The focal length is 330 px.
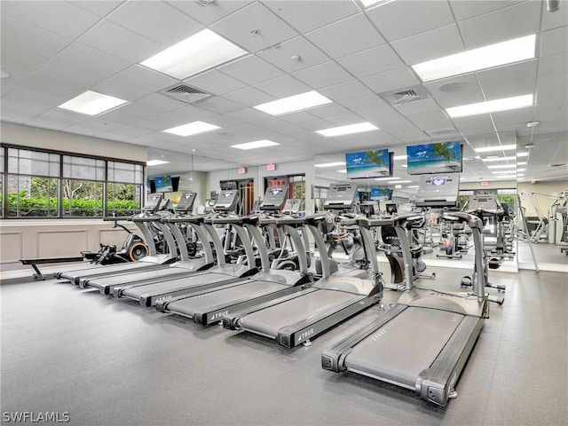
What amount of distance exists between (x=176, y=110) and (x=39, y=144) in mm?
3317

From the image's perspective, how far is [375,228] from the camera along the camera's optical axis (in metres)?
7.42

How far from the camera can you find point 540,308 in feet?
12.5

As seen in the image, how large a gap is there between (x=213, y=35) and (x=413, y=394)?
351cm

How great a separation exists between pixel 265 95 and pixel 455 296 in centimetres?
362

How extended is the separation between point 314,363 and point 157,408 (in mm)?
1132

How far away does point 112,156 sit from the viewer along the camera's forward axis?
7773mm

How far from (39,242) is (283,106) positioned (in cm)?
540

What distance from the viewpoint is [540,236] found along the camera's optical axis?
40.7 ft

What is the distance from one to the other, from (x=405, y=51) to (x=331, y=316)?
289 centimetres

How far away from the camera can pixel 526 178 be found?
1442 centimetres

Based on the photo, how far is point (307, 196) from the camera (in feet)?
35.1

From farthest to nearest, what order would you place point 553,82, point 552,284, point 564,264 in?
point 564,264 > point 552,284 > point 553,82

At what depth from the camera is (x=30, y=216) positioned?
6.52 metres

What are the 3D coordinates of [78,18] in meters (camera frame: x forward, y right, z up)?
(2.98, -1.87, 1.77)

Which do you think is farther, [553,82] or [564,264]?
[564,264]

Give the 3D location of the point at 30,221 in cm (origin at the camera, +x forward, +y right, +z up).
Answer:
(638, -493, -16)

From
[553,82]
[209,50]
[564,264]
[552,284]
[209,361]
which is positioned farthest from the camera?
[564,264]

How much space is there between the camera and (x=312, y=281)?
4715mm

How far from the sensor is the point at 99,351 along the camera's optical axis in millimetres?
2676

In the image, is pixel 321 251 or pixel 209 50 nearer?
pixel 209 50

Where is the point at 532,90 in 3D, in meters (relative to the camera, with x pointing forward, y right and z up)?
(4.53, 3.44, 1.70)

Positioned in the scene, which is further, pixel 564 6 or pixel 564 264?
pixel 564 264
